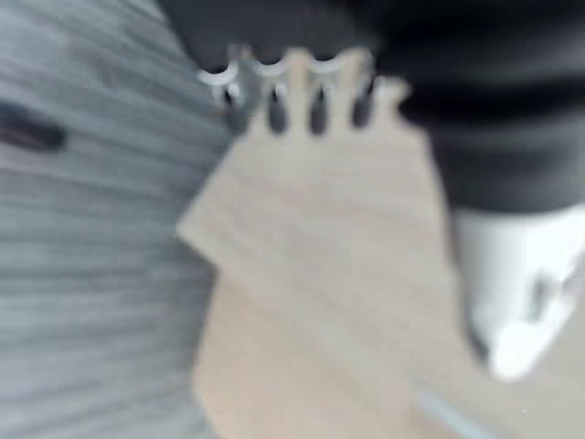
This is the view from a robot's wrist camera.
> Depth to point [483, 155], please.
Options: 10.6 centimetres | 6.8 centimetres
10.6 centimetres
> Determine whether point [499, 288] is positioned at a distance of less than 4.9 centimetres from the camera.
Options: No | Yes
No
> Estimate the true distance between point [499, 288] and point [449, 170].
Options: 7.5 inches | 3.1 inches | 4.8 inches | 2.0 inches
2.0 inches
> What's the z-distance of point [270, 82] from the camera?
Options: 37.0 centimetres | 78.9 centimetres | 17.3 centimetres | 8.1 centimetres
17.3 centimetres
